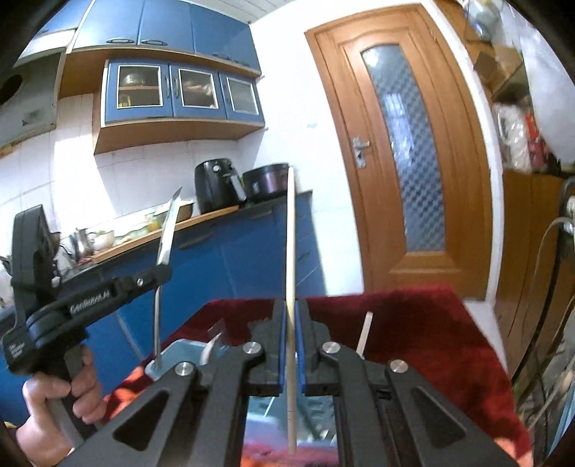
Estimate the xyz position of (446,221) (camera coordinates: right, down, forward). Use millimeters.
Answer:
(882, -156, 994)

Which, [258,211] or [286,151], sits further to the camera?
[286,151]

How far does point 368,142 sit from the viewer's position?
3.577 feet

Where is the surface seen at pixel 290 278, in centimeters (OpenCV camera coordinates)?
(0.1, 1.7, 12.6)

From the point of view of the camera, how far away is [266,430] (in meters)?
0.108

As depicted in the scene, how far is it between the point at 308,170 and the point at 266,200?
355 millimetres

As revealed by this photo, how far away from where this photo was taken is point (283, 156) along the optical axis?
1.412 meters

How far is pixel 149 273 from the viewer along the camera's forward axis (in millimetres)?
166

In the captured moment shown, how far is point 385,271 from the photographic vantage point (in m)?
1.305

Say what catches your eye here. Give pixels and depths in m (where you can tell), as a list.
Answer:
- knife [167, 233]: 0.205 m
- white utensil handle [365, 334]: 0.138 m
- caddy [173, 350]: 0.195 m
- pale wooden chopstick [291, 233]

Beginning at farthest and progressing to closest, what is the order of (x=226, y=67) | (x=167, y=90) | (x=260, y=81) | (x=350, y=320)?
(x=260, y=81), (x=226, y=67), (x=167, y=90), (x=350, y=320)

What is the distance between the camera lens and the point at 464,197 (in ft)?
2.905

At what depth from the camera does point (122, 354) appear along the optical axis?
486mm

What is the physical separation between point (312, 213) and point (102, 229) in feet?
4.173

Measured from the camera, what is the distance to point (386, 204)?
3.832 feet

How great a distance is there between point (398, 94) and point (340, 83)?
35.5 centimetres

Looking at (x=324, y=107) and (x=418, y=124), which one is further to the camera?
(x=324, y=107)

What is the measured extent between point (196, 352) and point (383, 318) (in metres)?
0.281
